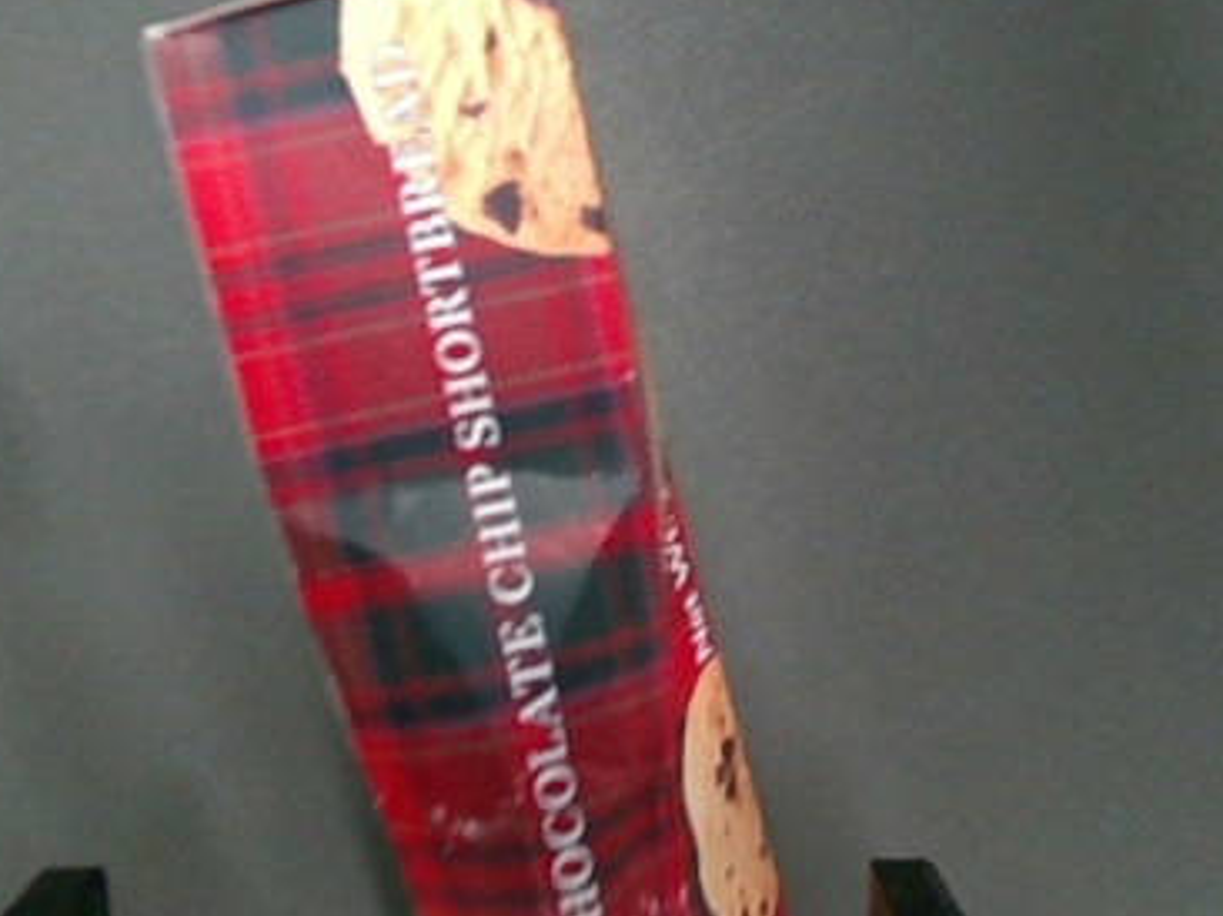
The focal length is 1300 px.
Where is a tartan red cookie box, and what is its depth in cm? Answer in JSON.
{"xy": [469, 503], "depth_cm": 14.8}
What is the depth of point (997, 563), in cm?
22.2
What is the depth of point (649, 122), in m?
0.208
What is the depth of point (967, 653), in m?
0.224
